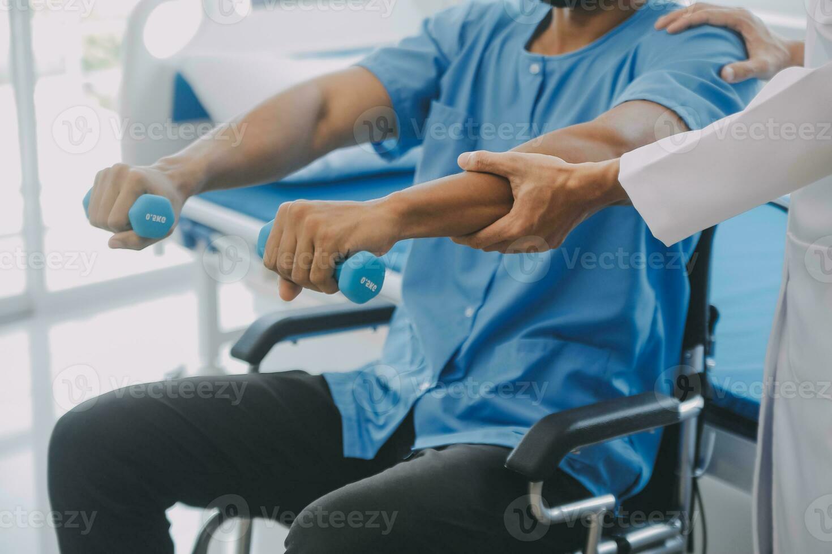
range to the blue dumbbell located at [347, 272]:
1.5 m
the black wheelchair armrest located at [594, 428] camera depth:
1.7 m
